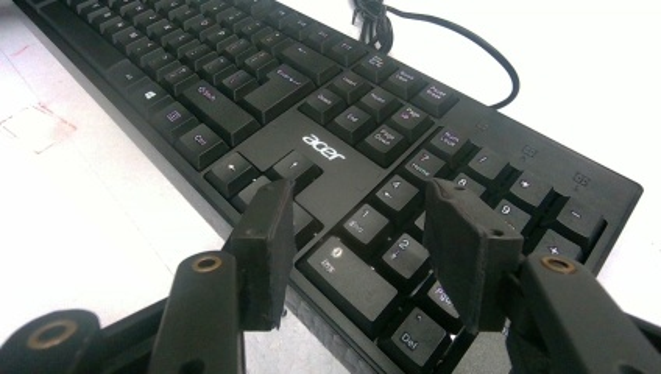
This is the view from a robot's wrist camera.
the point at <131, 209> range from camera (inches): 6.2
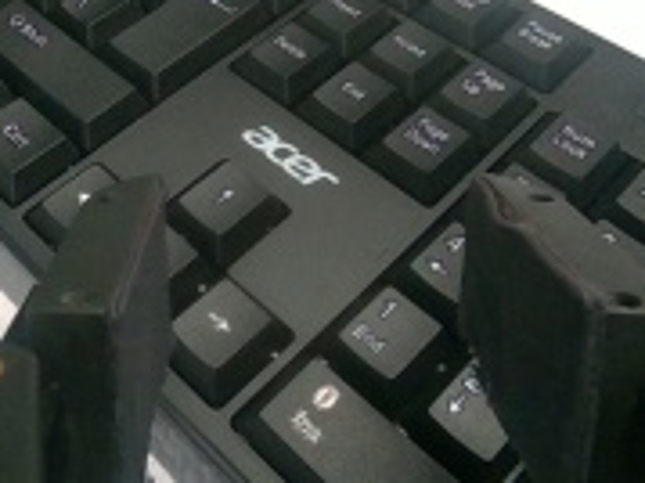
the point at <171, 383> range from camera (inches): 5.2
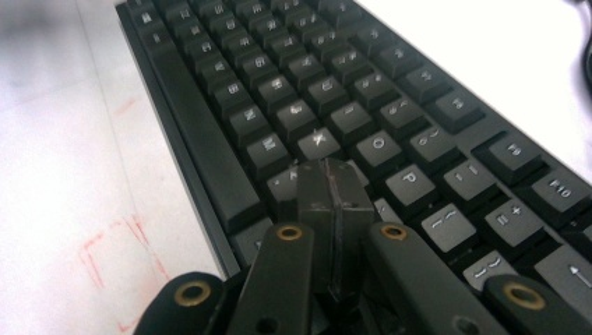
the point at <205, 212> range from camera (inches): 4.7
